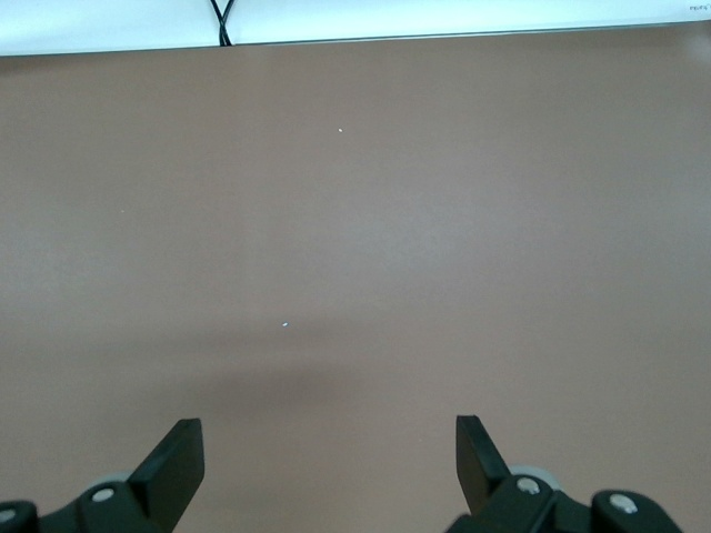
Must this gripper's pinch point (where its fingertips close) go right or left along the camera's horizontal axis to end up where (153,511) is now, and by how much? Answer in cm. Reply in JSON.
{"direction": "left", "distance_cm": 4.4}

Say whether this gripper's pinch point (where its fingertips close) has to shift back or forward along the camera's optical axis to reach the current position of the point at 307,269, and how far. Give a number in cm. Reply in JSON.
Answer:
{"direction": "forward", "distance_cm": 46.8}

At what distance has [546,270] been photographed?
2.093ft

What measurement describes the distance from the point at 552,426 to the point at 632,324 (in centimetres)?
19.5

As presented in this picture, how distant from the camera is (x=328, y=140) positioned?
632mm

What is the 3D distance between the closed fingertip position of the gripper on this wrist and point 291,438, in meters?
0.513

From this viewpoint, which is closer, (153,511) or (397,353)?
(153,511)

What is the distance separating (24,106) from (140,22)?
210 millimetres

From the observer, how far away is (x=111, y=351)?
0.627m

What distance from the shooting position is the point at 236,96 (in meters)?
0.630

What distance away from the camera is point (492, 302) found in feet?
2.089

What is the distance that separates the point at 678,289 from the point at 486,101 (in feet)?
1.326

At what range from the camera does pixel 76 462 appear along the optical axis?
62.5 cm

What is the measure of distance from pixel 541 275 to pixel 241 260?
1.458 feet

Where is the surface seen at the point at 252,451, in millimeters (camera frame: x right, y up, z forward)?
(-156, -270, 631)

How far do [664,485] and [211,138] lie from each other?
2.797 ft

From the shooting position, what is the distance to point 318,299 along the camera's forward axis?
2.076 feet

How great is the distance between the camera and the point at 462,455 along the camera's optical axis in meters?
0.143

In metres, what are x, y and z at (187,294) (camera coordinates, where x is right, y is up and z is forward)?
(-0.251, -0.039, 0.629)

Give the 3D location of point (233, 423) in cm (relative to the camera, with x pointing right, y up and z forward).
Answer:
(-18.3, -22.9, 63.0)

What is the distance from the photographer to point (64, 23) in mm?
613

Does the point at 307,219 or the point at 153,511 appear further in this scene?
the point at 307,219

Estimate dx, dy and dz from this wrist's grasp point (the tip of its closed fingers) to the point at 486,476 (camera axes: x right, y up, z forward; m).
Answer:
(0.045, 0.004, -0.049)

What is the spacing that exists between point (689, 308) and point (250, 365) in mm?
662
